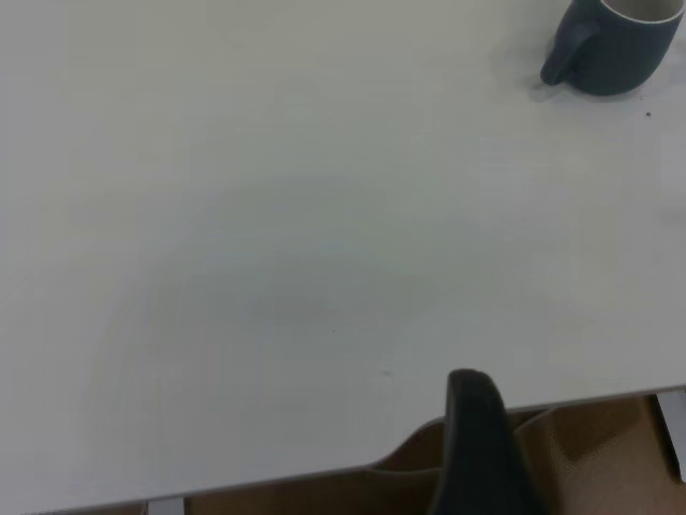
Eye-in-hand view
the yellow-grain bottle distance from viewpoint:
yellow-grain bottle not found
depth of point (543, 214):
56 cm
